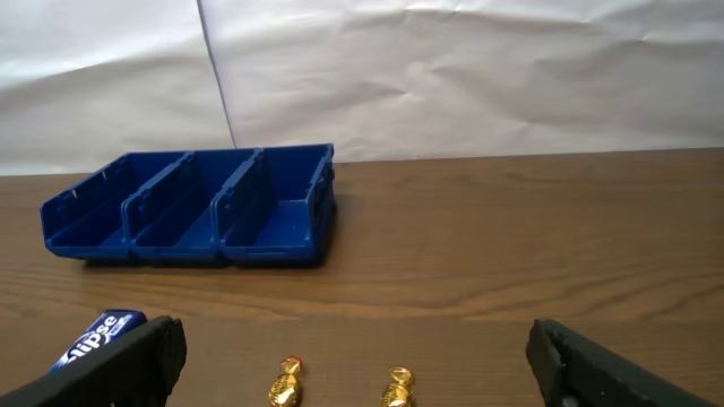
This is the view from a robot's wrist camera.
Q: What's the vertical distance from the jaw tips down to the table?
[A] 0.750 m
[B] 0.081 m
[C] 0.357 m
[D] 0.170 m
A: [D] 0.170 m
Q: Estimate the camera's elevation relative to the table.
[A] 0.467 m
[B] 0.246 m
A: [B] 0.246 m
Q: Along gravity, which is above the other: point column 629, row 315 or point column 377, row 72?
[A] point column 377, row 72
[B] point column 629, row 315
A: [A] point column 377, row 72
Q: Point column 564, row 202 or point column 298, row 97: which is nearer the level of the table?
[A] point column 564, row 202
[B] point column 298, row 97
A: [A] point column 564, row 202
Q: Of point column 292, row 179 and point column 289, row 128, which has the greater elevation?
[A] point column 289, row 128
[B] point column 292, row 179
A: [A] point column 289, row 128
